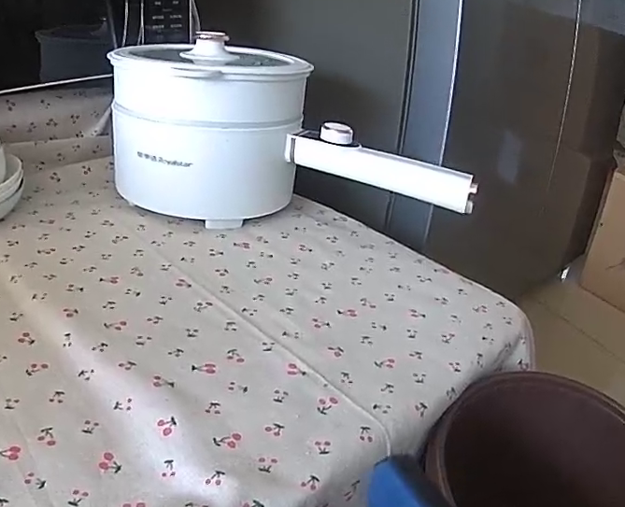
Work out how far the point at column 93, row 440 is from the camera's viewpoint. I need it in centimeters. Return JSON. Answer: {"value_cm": 33.5}
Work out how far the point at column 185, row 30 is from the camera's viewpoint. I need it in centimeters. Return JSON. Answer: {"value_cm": 74.7}
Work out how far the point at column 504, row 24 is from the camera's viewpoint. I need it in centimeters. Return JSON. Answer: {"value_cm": 71.5}
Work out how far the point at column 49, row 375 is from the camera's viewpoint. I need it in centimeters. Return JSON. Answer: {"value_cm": 38.1}
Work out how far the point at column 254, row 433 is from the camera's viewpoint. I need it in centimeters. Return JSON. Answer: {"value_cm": 35.1}
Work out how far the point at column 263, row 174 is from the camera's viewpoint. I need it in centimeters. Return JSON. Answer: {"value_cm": 62.6}
